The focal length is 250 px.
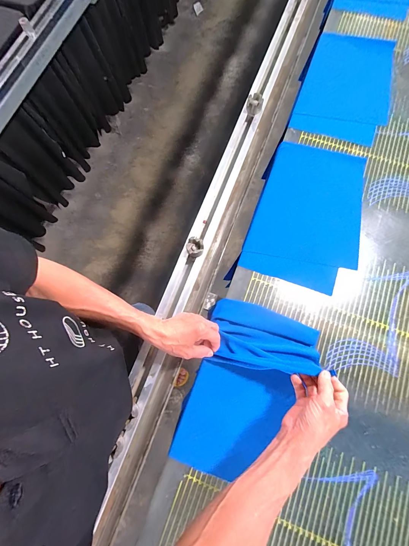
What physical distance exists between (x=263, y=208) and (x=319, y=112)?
0.300 meters

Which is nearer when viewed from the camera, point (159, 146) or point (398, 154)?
point (398, 154)

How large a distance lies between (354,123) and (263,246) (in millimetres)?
400

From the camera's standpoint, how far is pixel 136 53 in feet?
4.018

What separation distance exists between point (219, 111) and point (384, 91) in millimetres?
1112

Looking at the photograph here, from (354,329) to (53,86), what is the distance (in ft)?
4.155

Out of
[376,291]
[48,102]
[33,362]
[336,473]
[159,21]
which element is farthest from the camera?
[159,21]

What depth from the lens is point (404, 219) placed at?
55.4 centimetres

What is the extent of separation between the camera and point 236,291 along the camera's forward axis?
532mm

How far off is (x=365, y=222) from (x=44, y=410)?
651 millimetres

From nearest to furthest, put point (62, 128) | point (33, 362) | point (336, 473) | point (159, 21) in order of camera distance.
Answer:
point (33, 362), point (336, 473), point (62, 128), point (159, 21)

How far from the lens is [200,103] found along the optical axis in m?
1.539

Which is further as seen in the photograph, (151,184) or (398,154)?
(151,184)

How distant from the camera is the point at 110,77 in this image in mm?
1074

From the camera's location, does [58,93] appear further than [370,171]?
Yes

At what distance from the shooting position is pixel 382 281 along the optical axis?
51.9 centimetres

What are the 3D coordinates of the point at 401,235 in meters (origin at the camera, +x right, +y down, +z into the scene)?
(0.438, -0.084, 0.545)

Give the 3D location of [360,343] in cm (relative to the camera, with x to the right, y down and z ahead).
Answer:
(31.4, 14.2, 49.5)

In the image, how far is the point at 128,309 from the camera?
16.50 inches

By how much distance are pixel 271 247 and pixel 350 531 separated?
52.9cm

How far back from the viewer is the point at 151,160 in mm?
1501

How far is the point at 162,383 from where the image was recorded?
48.9 cm

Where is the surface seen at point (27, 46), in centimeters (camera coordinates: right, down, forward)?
(-50.6, -64.7, 70.2)
